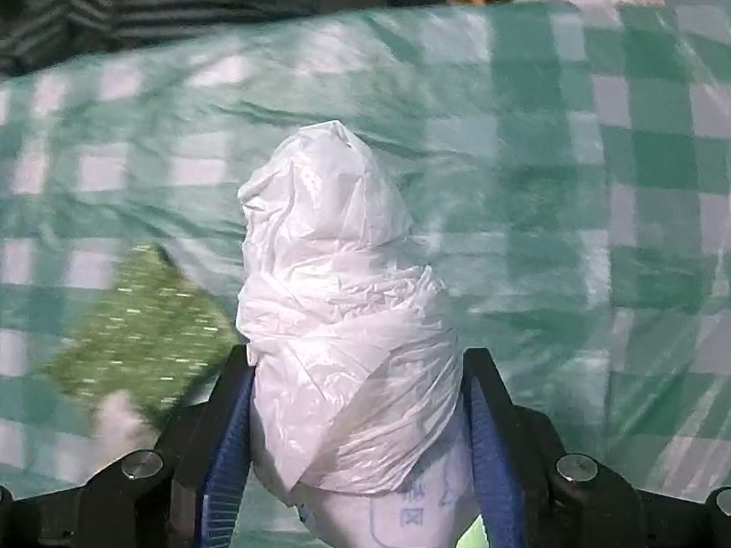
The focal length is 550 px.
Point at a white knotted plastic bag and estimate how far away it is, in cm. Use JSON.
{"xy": [338, 256], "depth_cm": 11.6}
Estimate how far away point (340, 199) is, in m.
0.118
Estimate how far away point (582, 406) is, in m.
0.216
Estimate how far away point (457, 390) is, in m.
0.111
